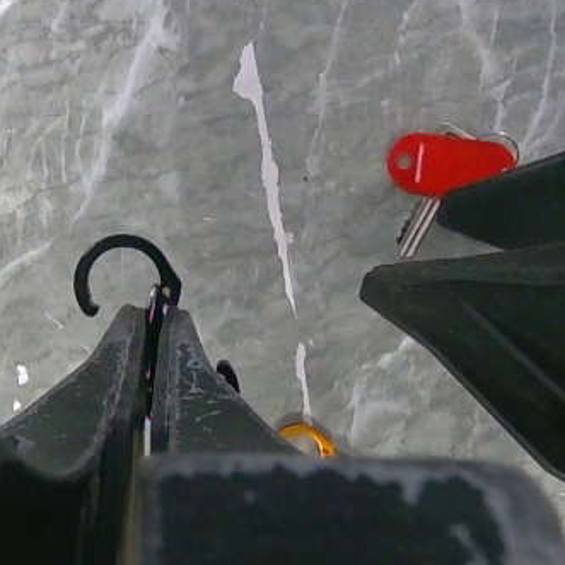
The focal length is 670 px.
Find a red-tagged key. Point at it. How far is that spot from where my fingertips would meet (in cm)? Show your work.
Where the fingertips would meet: at (193, 326), depth ≈ 14.9 cm
Red-tagged key: at (444, 161), depth ≈ 24.6 cm
Forward = object depth - fingertip depth = 24.6 - 14.9 = 9.7 cm
Right of the fingertips ≈ 9.3 cm
Down from the fingertips ≈ -4.8 cm
Total distance = √(forward² + right² + down²) = √(9.7² + 9.3² + (-4.8)²) = 14.3 cm
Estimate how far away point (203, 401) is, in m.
0.091
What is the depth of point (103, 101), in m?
0.245
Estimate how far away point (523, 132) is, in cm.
25.7
